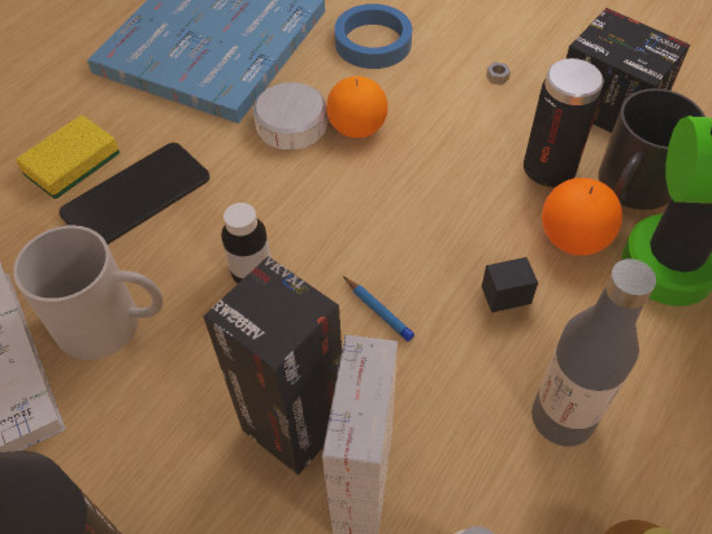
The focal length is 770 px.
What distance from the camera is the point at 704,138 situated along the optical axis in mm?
633

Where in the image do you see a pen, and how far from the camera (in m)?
[381,311], 0.765 m

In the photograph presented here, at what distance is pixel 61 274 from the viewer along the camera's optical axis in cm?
75.2

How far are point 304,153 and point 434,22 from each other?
0.955 ft

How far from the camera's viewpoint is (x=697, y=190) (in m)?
0.644

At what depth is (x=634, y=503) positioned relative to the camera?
661 millimetres

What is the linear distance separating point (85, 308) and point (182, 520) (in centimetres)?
20.2

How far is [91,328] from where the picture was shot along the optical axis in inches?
27.89

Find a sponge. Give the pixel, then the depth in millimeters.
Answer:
(68, 156), 867 millimeters

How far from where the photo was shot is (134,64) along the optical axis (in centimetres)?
95.9

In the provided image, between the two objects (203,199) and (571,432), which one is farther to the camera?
(203,199)

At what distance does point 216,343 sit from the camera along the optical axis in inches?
22.27

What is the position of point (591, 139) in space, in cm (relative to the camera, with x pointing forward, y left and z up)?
(90.9, -28.2, 15.2)

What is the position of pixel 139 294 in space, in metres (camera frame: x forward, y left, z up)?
(0.793, 0.220, -0.028)

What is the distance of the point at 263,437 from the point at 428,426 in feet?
0.495

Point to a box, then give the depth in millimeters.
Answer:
[209,39], 984 millimeters

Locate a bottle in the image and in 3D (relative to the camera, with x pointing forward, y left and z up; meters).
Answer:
(20, 524), at (0.452, 0.194, -0.149)

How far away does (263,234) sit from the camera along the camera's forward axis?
0.751 meters

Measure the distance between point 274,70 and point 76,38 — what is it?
275mm

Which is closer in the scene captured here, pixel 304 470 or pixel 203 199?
pixel 304 470
